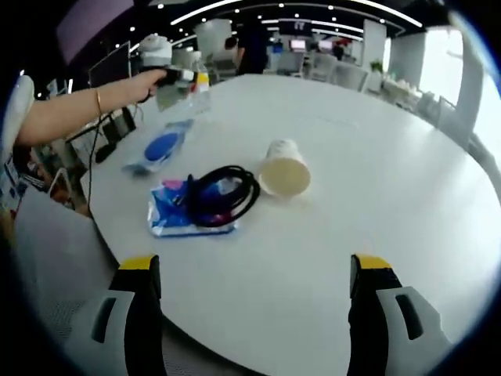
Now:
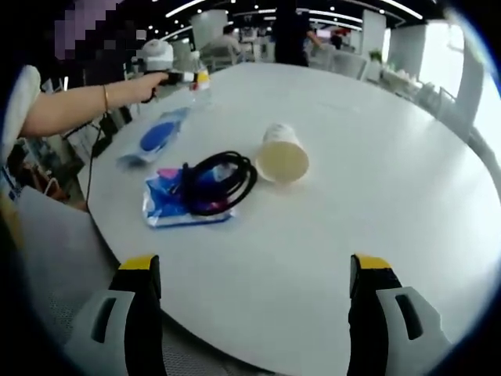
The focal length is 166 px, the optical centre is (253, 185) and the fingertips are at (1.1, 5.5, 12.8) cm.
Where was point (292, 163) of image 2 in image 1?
[294, 178]
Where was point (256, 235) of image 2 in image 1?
[259, 246]
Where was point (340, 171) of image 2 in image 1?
[340, 185]
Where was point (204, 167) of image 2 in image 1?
[209, 180]
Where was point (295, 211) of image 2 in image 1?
[297, 223]
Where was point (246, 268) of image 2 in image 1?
[248, 277]
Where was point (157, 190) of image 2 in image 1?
[163, 201]
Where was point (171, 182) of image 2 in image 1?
[176, 193]
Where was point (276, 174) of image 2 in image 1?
[279, 188]
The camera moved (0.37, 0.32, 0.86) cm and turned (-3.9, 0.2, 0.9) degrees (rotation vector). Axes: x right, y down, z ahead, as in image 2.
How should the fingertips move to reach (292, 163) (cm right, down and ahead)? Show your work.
Same point in image 1: (294, 178)
Lens distortion: small
With the camera's turn undone = (294, 178) rotated by (3.9, -0.2, -0.9) degrees = (293, 166)
Shift in y = 166 - 163 = 3 px, too small to triangulate
Depth by eye ~ 21.0 cm
Right of the camera = (x - centre x) * depth / focal length = (292 - 253) * 21.0 / 166 = 4.9 cm
Down from the camera = (y - centre y) * depth / focal length = (163 - 185) * 21.0 / 166 = -2.8 cm
From the fingertips = (right, down, depth) - fingertips = (4.9, -2.8, 21.0) - (1.1, 5.5, 12.8) = (3.8, -8.3, 8.2) cm
Between the fingers? no
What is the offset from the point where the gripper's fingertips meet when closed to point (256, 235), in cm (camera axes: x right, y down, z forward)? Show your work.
Same point in image 1: (259, 246)
Lens distortion: small
With the camera's turn undone = (259, 246) rotated by (3.9, -0.2, -0.9) degrees = (259, 233)
Shift in x = 259 - 256 = 3 px, too small to triangulate
Depth by eye ~ 19.0 cm
Right of the camera ~ 0.3 cm
Down from the camera ~ 5.9 cm
From the fingertips = (right, down, depth) - fingertips = (0.3, 5.9, 19.0) - (1.1, 5.5, 12.8) = (-0.8, 0.4, 6.2) cm
Between the fingers? no
